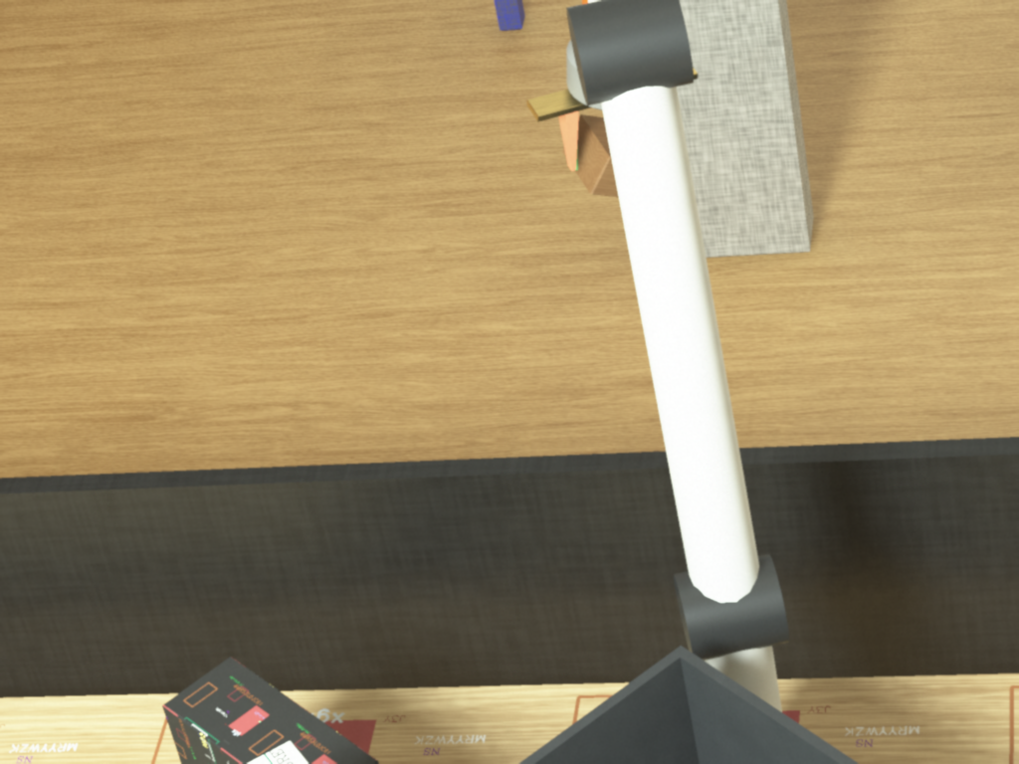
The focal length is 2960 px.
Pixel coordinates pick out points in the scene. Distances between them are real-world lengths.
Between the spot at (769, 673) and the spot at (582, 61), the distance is 0.49m.
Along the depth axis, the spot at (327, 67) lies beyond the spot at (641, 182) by 2.39m.
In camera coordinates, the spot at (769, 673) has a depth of 2.06m.
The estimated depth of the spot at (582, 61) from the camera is 1.81m.
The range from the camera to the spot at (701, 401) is 1.93m.
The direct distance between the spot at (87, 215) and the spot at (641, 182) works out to 2.29m.
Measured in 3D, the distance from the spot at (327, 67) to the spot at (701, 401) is 2.40m.
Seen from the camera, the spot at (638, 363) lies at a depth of 3.59m.
